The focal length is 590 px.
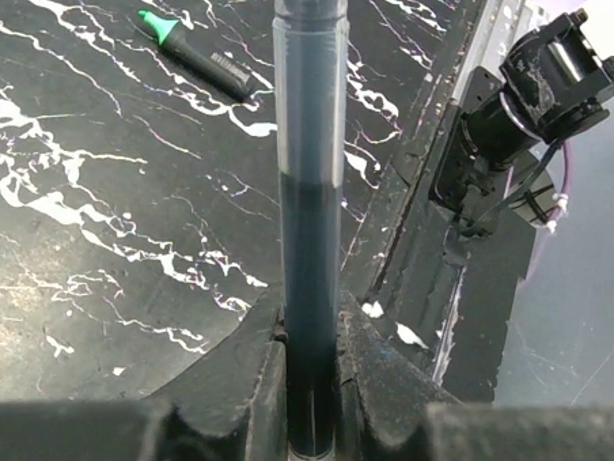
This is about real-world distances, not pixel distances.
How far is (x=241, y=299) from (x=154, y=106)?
15.2 centimetres

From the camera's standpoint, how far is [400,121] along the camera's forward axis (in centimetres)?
53.4

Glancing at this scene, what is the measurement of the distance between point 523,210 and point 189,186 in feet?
1.07

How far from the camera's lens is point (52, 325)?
32.8cm

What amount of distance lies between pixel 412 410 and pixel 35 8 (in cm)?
43.1

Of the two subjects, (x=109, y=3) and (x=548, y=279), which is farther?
(x=548, y=279)

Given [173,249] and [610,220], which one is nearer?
[173,249]

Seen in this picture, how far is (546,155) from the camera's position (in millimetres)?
531

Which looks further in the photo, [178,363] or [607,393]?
[607,393]

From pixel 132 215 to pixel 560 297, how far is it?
38.4 cm

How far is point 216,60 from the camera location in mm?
447

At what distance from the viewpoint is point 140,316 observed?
35.2 centimetres

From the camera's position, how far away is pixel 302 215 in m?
0.09

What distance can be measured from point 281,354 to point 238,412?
0.03m

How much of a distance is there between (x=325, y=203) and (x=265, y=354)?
27 millimetres

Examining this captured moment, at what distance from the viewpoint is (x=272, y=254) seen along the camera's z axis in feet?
1.35

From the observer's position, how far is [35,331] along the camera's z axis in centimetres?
32.3

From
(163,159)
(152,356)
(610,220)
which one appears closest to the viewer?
(152,356)

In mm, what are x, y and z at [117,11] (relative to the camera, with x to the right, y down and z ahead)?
(-142, -164, 441)

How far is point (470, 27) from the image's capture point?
663 millimetres

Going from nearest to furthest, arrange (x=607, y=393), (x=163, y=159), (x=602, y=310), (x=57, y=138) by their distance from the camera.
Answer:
(x=57, y=138)
(x=163, y=159)
(x=607, y=393)
(x=602, y=310)

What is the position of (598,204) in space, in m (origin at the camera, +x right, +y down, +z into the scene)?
(0.315, -0.028, 0.625)

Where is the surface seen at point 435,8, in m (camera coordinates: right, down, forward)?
(0.142, -0.245, 0.643)
